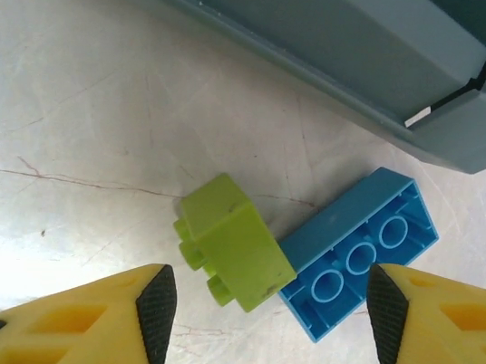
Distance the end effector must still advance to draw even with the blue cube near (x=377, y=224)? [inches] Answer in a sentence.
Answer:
The forward distance from the fingertips along the tool axis to the blue cube near (x=377, y=224) is 1.4 inches.
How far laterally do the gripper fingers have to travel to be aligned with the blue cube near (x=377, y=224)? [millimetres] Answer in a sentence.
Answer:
The TCP must translate sideways to align with the blue cube near (x=377, y=224), by 39 millimetres right.
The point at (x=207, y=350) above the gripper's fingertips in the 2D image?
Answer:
No.
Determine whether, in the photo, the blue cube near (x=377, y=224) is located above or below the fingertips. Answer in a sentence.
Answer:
The blue cube near (x=377, y=224) appears above the fingertips in the photo.
